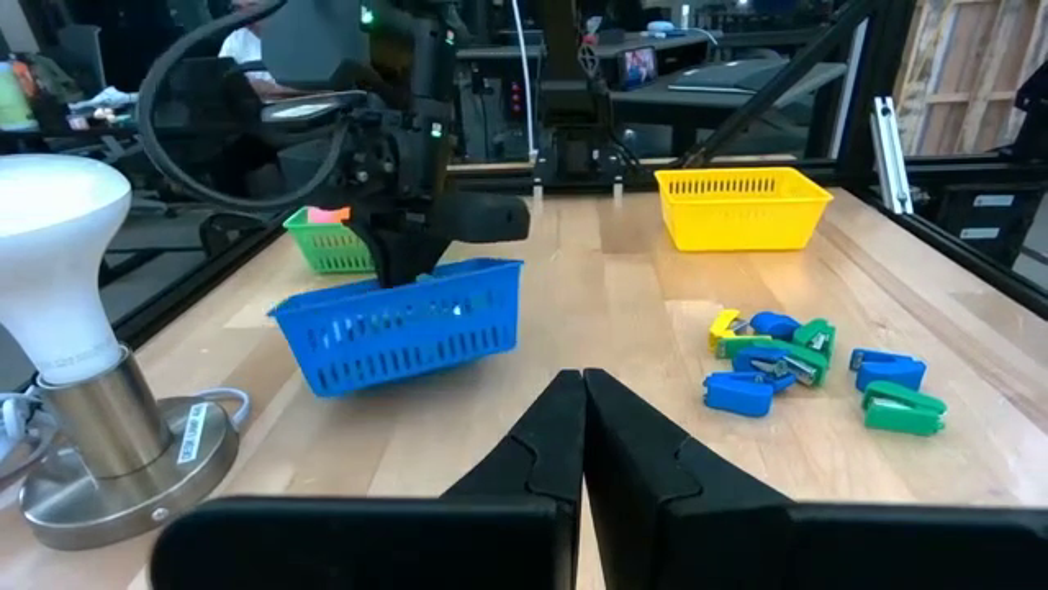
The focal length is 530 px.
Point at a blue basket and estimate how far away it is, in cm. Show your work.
Location: (369, 335)
Edge pixels: (292, 350), (518, 302)
Size in pixels = sqrt((518 - 292)^2 + (350 - 302)^2) = 231 px
Real size: about 13.0 cm
Depth = focal length * real size / size in pixels = 530 * 13.0 / 231 = 29.8 cm
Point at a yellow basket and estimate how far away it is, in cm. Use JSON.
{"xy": [732, 207], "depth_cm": 49.2}
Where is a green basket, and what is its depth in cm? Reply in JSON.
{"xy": [333, 248], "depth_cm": 51.0}
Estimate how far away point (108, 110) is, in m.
2.295
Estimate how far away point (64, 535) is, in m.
0.251
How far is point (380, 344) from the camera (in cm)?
30.2
